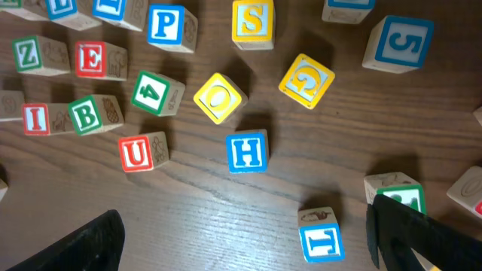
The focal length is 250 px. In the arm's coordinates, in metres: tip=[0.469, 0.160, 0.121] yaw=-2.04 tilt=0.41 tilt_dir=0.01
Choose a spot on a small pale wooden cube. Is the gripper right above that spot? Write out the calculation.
Small pale wooden cube: pixel (12, 100)
Going straight down, the gripper lands at: (263, 171)
Offset right in the image ≈ -0.266 m
Offset up in the image ≈ 0.057 m
Image right, in the arm's axes = (cos(yaw), sin(yaw)) = (cos(-2.04), sin(-2.04)) = (-0.452, -0.892)
Image up, in the arm's axes = (-sin(yaw), cos(yaw)) = (0.892, -0.452)
Move = offset right × image right + offset up × image up = -0.266 × (-0.452, -0.892) + 0.057 × (0.892, -0.452) = (0.171, 0.212) m
Target = tip + move = (0.469, 0.160) + (0.171, 0.212) = (0.640, 0.372) m
Length of the move = √(0.171² + 0.212²) = 0.272 m
Lined up (within 0.02 m)? 0.272 ≥ 0.02, so no
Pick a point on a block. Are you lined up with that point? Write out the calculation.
Block: pixel (309, 78)
Going straight down, the gripper lands at: (263, 171)
Offset right in the image ≈ 0.032 m
Offset up in the image ≈ 0.070 m
Image right, in the arm's axes = (cos(yaw), sin(yaw)) = (cos(-2.04), sin(-2.04)) = (-0.452, -0.892)
Image up, in the arm's axes = (-sin(yaw), cos(yaw)) = (0.892, -0.452)
Move = offset right × image right + offset up × image up = 0.032 × (-0.452, -0.892) + 0.070 × (0.892, -0.452) = (0.048, -0.060) m
Target = tip + move = (0.469, 0.160) + (0.048, -0.060) = (0.517, 0.100) m
Length of the move = √(0.048² + (-0.060)²) = 0.077 m
Lined up (within 0.02 m)? 0.077 ≥ 0.02, so no
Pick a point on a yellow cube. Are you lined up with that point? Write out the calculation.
Yellow cube: pixel (220, 98)
Going straight down, the gripper lands at: (263, 171)
Offset right in the image ≈ -0.035 m
Offset up in the image ≈ 0.056 m
Image right, in the arm's axes = (cos(yaw), sin(yaw)) = (cos(-2.04), sin(-2.04)) = (-0.452, -0.892)
Image up, in the arm's axes = (-sin(yaw), cos(yaw)) = (0.892, -0.452)
Move = offset right × image right + offset up × image up = -0.035 × (-0.452, -0.892) + 0.056 × (0.892, -0.452) = (0.066, 0.006) m
Target = tip + move = (0.469, 0.160) + (0.066, 0.006) = (0.535, 0.166) m
Length of the move = √(0.066² + 0.006²) = 0.066 m
Lined up (within 0.02 m)? 0.066 ≥ 0.02, so no
